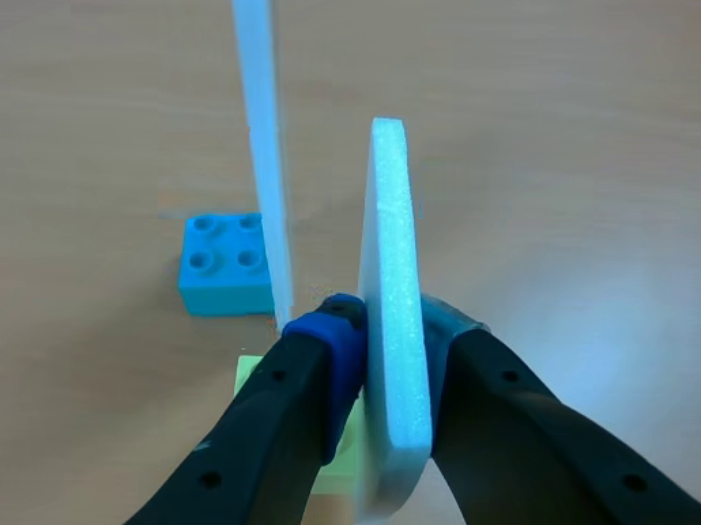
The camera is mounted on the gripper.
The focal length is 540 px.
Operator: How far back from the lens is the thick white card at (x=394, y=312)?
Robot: 94 mm
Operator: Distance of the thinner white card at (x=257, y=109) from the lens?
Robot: 98 mm
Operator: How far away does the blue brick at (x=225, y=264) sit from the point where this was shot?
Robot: 176 mm
